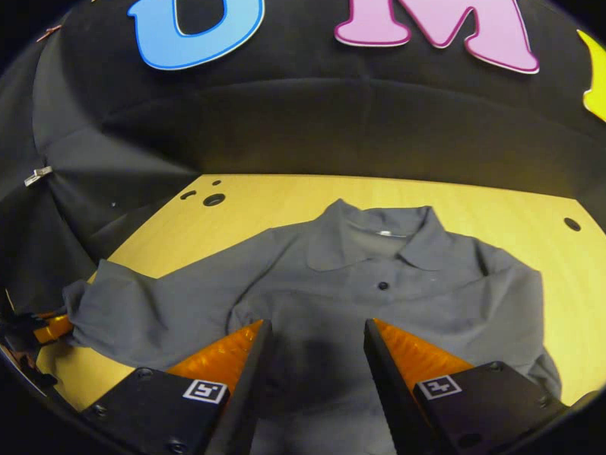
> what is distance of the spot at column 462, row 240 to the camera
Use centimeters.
Maybe 33.1 centimeters.
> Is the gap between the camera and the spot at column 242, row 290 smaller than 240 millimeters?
no
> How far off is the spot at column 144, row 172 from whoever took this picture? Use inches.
That's 22.1 inches.
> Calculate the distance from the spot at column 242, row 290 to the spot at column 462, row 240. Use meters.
0.344 meters
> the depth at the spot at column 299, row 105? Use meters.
Around 0.406 meters.
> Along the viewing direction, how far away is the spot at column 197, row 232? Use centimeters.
The camera is 44.6 centimeters from the spot at column 197, row 232.
